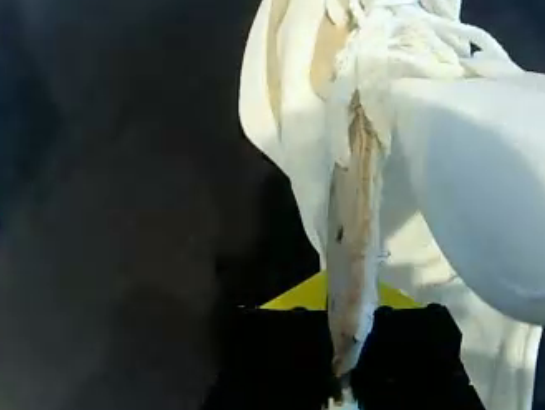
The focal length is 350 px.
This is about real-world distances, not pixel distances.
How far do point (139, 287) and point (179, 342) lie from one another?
0.165 ft

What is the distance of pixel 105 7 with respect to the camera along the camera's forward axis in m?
0.289

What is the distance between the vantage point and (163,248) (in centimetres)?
25.5

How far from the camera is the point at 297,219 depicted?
238 millimetres

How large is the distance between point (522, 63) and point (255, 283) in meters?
0.269

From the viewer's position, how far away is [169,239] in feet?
0.835

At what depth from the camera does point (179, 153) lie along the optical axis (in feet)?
0.846

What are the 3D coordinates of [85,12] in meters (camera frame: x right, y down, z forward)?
(-0.212, -0.185, 0.294)

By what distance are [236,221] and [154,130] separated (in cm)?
9.8

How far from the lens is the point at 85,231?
10.62 inches

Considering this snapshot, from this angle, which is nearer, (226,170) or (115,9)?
(226,170)

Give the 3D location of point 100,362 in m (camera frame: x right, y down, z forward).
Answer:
(-0.156, 0.143, 0.260)

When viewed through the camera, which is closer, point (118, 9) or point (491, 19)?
point (491, 19)

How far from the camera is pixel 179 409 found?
24.5 cm

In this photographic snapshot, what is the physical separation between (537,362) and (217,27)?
1.235 feet

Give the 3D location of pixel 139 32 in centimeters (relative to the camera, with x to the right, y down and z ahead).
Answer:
(-12.8, -14.7, 27.6)

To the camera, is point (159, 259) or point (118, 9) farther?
point (118, 9)

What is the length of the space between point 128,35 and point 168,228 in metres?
0.178

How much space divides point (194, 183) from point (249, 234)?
5.5cm

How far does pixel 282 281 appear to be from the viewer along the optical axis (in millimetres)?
237

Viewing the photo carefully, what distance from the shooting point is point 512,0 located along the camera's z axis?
0.707ft
